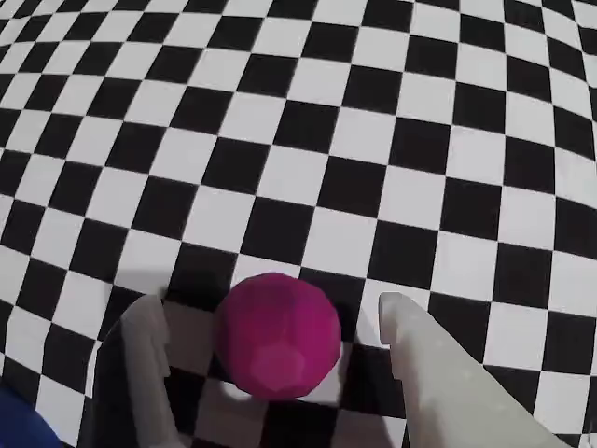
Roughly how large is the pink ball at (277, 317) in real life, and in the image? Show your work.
True span ≈ 3.2 cm
Edges: (277, 273), (277, 399)
Apparent span = 399 − 273 = 126 px
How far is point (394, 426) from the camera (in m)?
0.136
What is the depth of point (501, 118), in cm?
17.5
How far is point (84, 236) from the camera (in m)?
0.160
